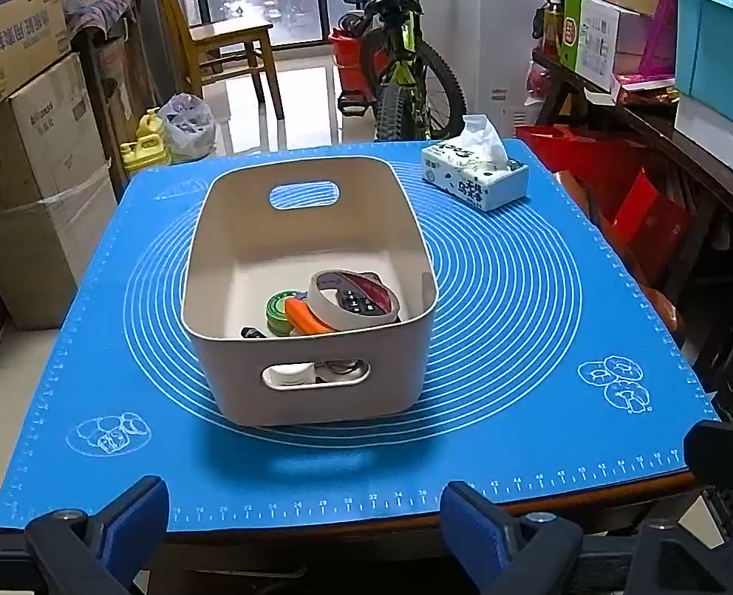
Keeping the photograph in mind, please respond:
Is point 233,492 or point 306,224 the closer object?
point 233,492

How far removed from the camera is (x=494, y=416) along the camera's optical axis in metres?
0.465

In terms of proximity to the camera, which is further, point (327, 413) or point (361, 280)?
point (361, 280)

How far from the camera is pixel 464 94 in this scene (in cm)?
180.9

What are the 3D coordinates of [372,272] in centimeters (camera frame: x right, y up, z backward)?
(0.7, 2.9, -62.9)

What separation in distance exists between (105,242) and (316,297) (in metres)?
0.398

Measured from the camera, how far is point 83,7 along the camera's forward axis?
1.200 meters

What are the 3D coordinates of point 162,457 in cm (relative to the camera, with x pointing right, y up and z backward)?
(-17.4, -13.6, -43.5)

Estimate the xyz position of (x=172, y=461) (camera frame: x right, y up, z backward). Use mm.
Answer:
(-163, -138, -432)

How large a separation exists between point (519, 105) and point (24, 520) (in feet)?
5.847

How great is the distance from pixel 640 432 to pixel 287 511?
0.316 meters

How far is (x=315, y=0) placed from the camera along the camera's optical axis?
307.6 cm

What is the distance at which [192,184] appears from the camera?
836mm

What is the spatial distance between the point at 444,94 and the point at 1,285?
1462 millimetres

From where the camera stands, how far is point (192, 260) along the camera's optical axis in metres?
0.472

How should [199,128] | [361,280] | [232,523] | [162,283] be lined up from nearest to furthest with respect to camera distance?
[232,523] → [361,280] → [162,283] → [199,128]

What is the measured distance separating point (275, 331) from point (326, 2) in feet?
10.279

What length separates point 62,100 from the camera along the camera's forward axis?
1.112 metres

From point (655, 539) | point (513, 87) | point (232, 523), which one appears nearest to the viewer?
point (655, 539)

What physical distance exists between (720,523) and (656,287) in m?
0.531

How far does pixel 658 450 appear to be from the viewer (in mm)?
428

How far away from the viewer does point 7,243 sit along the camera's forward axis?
1.100 meters

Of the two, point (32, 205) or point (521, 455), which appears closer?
point (521, 455)
